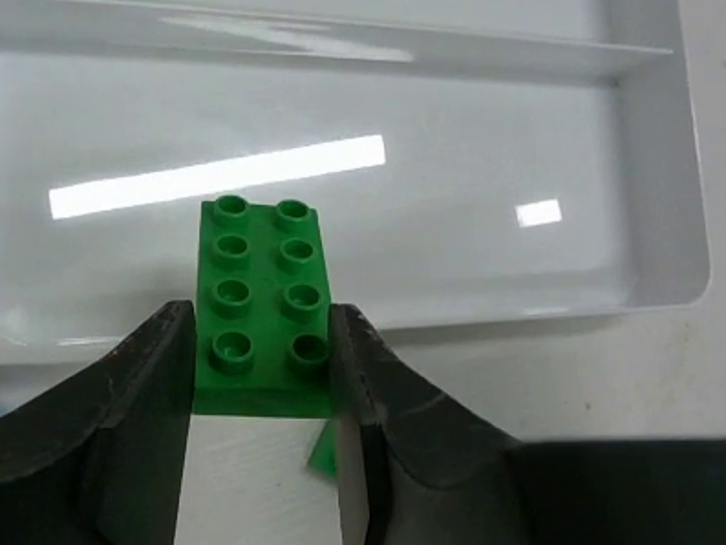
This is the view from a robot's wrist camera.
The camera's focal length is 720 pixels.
(1) In terms of distance from the camera, does the white tray at pixel (662, 121) exceed the green two-by-four lego at pixel (264, 277)?
Solution: yes
(2) How far away from the viewer does pixel (697, 33) sit? In centimeters, please.
Solution: 34.7 cm
(3) I need to know: is pixel (501, 70) nearer the camera than pixel (240, 538) is?
Solution: no
(4) Give me the depth of pixel (474, 101). In centimeters, please.
Solution: 29.0 cm
